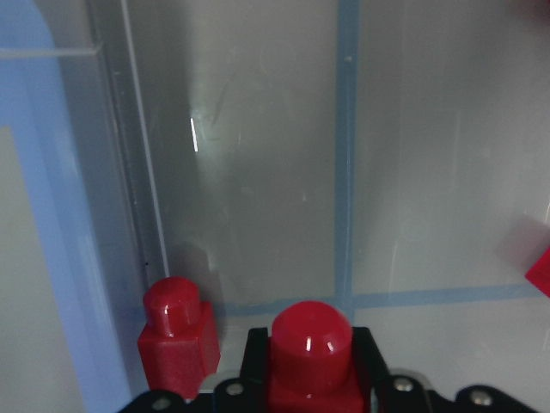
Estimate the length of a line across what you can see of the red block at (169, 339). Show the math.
Real span ≈ 4.0 cm
Edges: (139, 345), (216, 331)
Span in pixels = √((216 - 139)² + (345 - 331)²) = 78 px
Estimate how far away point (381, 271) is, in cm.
22.1
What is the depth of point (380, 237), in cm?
21.4
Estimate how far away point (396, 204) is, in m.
0.208
